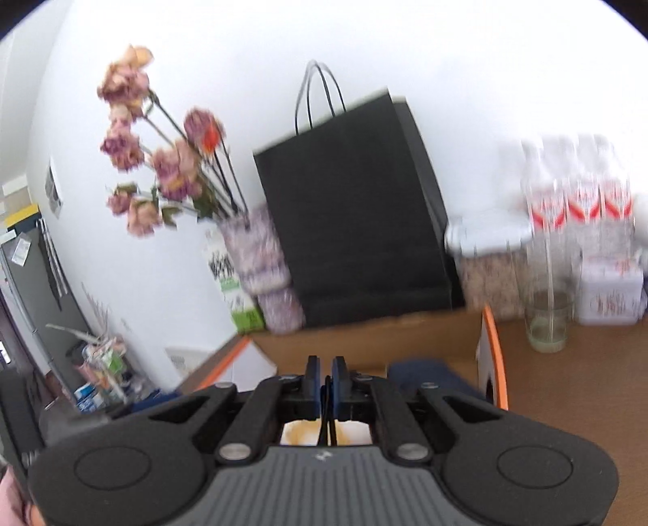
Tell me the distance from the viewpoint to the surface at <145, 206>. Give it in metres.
approx. 0.477 metres
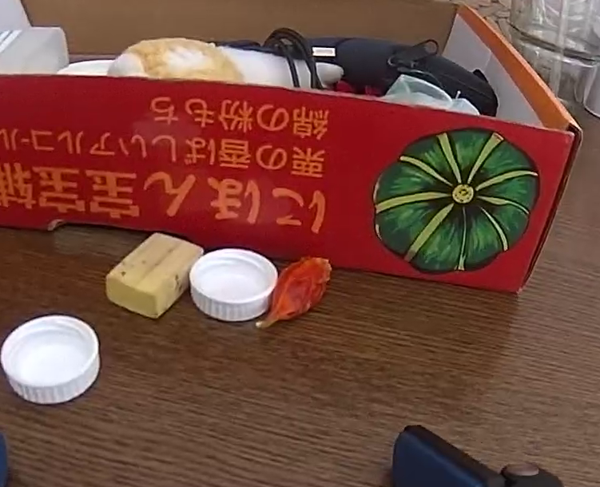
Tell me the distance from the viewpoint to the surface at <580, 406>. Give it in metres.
approx. 0.184 metres
